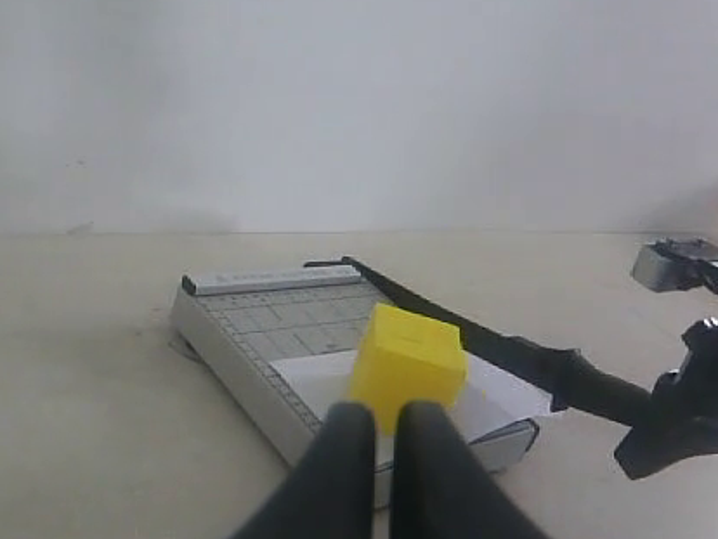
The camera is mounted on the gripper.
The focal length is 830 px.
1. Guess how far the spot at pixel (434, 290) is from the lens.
84.4 centimetres.
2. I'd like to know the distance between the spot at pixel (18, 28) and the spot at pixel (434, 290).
44.2 centimetres.
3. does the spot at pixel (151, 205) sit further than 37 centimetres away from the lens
Yes.
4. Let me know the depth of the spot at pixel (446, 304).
82.3 centimetres.
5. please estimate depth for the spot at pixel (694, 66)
111.5 centimetres.
